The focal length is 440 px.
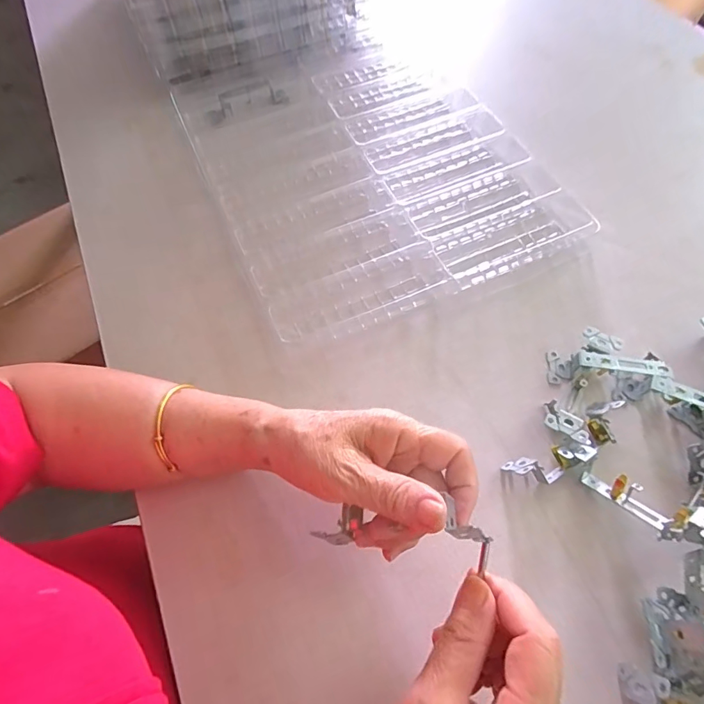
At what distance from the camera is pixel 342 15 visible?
24.46 inches

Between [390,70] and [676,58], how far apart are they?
41.0 cm

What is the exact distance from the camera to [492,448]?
35.9 centimetres

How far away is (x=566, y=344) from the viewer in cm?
40.0

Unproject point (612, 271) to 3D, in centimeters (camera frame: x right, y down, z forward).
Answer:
(26.3, -8.1, 44.5)

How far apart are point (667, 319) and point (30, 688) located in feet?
1.708

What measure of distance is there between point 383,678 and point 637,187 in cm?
54.3

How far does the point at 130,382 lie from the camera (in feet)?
1.065

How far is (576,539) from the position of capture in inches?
12.85

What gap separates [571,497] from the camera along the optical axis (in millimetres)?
339

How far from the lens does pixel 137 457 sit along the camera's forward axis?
31.0 centimetres

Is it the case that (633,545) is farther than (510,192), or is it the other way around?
(510,192)

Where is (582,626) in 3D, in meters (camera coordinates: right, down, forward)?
(0.156, 0.185, 0.296)

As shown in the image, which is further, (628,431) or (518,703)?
(628,431)

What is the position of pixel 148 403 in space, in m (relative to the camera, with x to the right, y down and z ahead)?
(-0.145, 0.037, 0.313)

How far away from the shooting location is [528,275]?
443mm

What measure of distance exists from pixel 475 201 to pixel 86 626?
485 mm

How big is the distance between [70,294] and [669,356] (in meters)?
0.909

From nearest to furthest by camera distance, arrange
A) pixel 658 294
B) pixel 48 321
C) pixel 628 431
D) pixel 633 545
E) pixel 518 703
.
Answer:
pixel 518 703
pixel 633 545
pixel 628 431
pixel 658 294
pixel 48 321

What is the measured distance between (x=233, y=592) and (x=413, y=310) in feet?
0.918

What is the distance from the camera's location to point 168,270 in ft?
1.527

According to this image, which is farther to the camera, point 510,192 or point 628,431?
point 510,192

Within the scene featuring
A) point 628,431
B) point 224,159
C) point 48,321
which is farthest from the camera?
point 48,321
